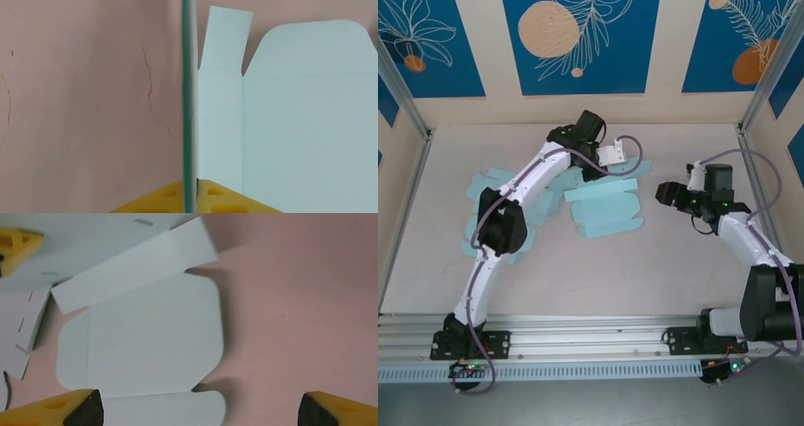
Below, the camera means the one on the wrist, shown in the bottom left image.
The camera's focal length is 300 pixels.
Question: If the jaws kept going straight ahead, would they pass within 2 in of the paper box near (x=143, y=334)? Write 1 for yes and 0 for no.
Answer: 0

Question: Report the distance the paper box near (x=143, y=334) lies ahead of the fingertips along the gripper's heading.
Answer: around 17.5 cm

